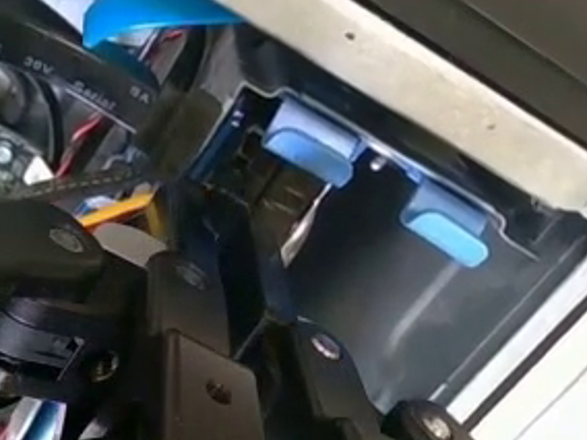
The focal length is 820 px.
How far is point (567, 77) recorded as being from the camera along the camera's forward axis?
13.5cm

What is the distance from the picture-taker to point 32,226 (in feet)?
0.346

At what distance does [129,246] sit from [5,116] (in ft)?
0.580

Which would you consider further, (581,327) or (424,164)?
(581,327)

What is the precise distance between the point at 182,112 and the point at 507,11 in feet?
0.167

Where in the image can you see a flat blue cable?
[141,9]

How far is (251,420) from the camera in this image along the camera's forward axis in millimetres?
90

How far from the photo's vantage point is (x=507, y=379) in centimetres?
16.4

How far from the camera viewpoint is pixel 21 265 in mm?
96

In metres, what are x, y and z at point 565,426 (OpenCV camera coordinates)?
(0.124, 0.096, 0.391)

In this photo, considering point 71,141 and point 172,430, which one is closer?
point 172,430

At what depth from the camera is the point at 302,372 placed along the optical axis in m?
0.115

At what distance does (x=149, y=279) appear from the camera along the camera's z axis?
0.115 meters

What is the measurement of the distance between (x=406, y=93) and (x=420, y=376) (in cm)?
7.6

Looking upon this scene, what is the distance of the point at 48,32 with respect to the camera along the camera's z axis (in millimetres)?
114

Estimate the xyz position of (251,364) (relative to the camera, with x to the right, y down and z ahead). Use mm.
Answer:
(-7, 22, 124)

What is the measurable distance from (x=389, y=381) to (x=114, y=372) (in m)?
0.103

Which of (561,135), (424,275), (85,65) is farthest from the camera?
(424,275)
